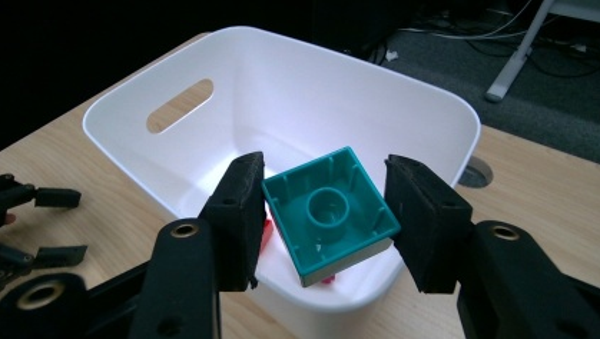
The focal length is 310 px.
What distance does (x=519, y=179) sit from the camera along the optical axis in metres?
0.345

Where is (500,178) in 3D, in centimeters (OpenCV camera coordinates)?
(22.6, 1.0, 34.9)

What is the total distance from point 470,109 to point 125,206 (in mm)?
366

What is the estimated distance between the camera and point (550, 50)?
5.258ft

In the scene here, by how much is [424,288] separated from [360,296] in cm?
21.3

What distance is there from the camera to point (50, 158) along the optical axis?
16.80 inches

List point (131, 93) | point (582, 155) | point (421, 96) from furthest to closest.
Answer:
point (582, 155) → point (131, 93) → point (421, 96)

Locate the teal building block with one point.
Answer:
[330, 215]

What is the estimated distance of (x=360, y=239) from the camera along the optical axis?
98 mm

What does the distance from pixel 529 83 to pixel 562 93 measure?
13.5 cm

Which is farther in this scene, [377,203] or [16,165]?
[16,165]

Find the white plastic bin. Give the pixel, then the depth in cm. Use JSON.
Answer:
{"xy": [284, 105], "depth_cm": 35.0}

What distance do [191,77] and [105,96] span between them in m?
0.083

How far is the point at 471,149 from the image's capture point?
184 millimetres

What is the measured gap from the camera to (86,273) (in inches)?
12.33

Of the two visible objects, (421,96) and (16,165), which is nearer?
(421,96)

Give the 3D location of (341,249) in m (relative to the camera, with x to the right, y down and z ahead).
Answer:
(0.013, 0.025, 0.096)

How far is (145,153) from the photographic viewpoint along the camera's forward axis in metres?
0.303

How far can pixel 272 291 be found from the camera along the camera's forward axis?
150 mm
